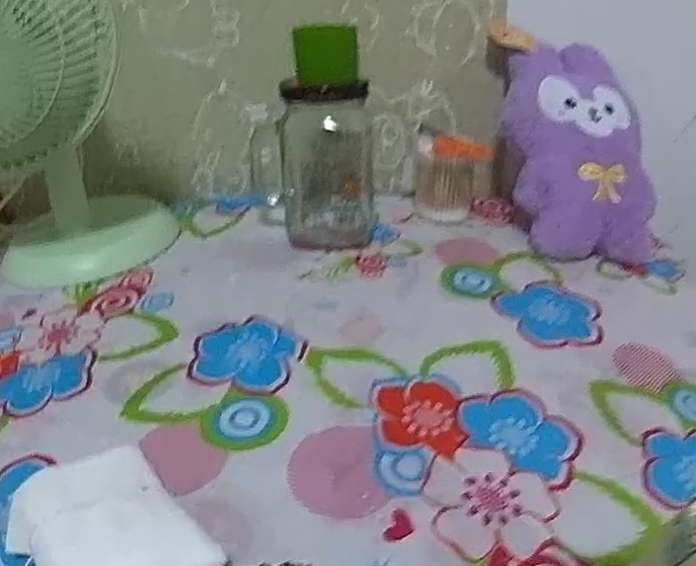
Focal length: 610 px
### I want to know how far point (355,416) is from the camera. (Unit: m) Answer in JSON.
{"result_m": 0.334}

### How far does the camera sit from point (599,508), in m? Answer in JSON.
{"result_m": 0.274}

### Would you say point (631,170) is behind point (111,204), depth-wise, from the camera's view? Answer in JSON.
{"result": false}

### What is the distance between the camera and point (618,135), in m? Answer in JSON.
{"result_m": 0.507}

### What is the Euclidean distance between point (355,416) and point (631,170), in m? Answer in JSON.
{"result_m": 0.356}

### Checking: how far is point (234,461) from my camera right now, in m? Answer in JSON.
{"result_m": 0.302}

